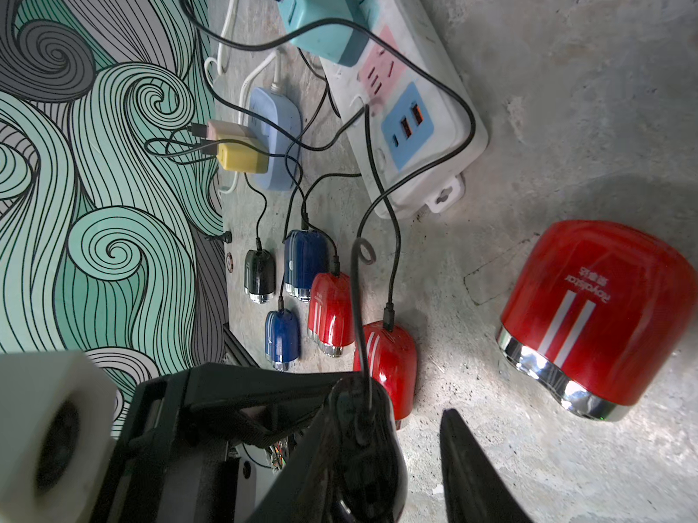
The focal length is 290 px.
Query: In the image, which direction should the loose red shaver be nudged to increase its distance from the white power strip, left or right?
A) right
B) left
Result: A
Query: If we keep only the pixel columns to the right of the white power strip's center, is the loose red shaver's center kept?
A) yes
B) no
Result: A
